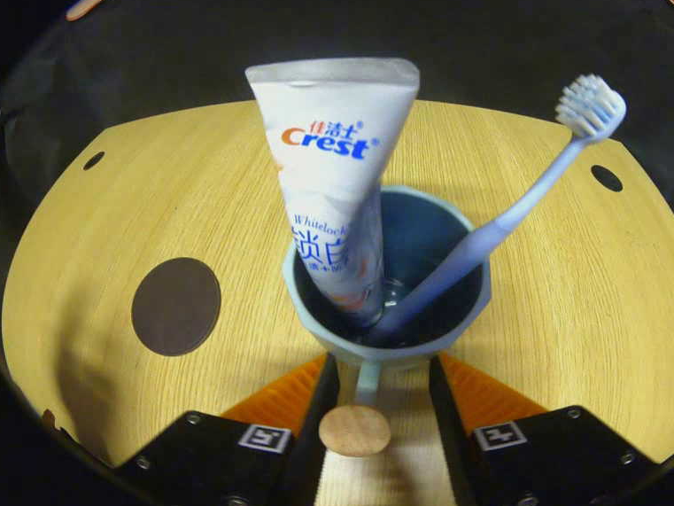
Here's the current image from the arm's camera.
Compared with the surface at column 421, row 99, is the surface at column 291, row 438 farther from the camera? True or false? False
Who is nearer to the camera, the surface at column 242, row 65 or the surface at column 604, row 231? surface at column 604, row 231
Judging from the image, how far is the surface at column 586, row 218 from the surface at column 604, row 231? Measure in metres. 0.026
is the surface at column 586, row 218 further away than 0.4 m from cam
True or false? False
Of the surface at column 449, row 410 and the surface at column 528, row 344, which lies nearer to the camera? surface at column 449, row 410
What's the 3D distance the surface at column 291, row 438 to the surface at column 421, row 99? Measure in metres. 0.404
